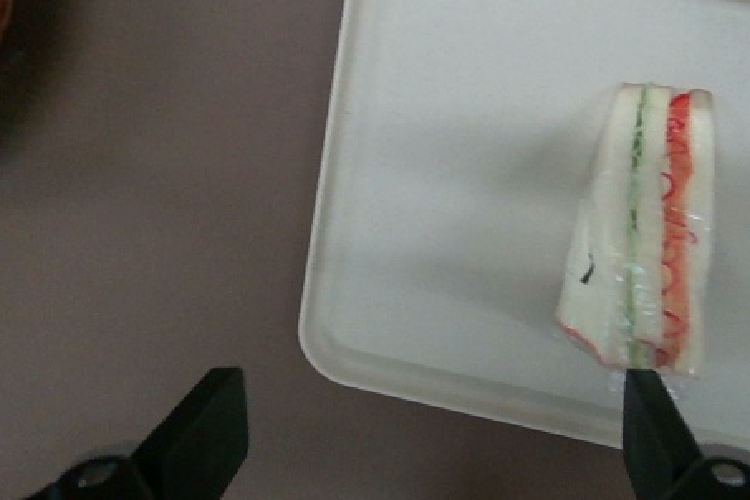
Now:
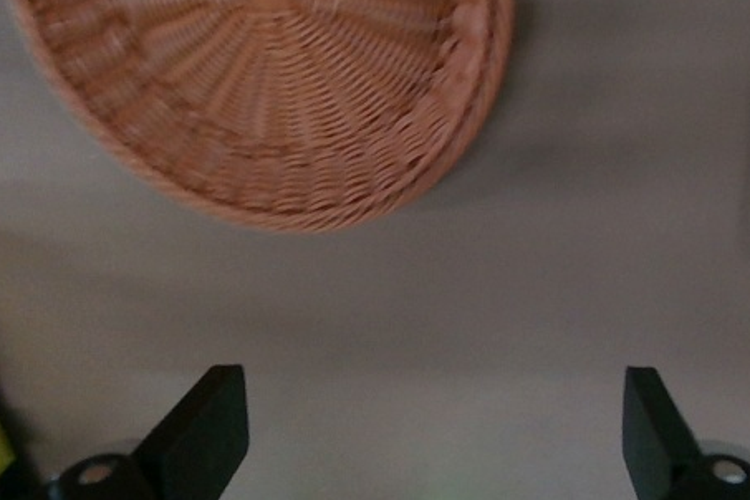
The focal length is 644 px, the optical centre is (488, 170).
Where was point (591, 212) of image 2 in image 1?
[135, 254]
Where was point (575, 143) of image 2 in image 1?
[122, 170]
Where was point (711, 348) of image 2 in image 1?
[256, 446]
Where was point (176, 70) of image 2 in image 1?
out of view
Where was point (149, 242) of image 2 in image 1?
out of view
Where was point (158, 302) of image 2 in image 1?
out of view
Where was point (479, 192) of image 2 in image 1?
[16, 203]
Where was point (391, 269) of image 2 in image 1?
out of view
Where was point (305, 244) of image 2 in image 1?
out of view
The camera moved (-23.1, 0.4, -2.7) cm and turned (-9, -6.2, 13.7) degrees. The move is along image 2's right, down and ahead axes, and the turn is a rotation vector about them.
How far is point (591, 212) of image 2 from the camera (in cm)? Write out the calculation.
In image 1: (135, 254)
Lens distortion: small
Without the rotation = (135, 254) rotated by (9, 6.2, -13.7) degrees = (241, 219)
Shift in x = 241 - 591 = -350 px
Pixels from centre = 241 - 488 = -247 px
Depth = (focal length * move right - pixels from centre * move ahead) / shift = (644 * (-23.1) - (-247) * (-2.7)) / (-350) = (-14876.4 - 666.9) / (-350) = -15543.3 / (-350) = 44.4 cm
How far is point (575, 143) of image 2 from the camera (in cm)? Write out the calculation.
In image 1: (122, 170)
Lens distortion: small
Without the rotation = (122, 170) rotated by (9, 6.2, -13.7) degrees = (206, 146)
Shift in x = 206 - 575 = -369 px
Pixels from centre = 206 - 488 = -282 px
Depth = (focal length * move right - pixels from centre * move ahead) / shift = (644 * (-23.1) - (-282) * (-2.7)) / (-369) = (-14876.4 - 761.4) / (-369) = -15637.8 / (-369) = 42.4 cm
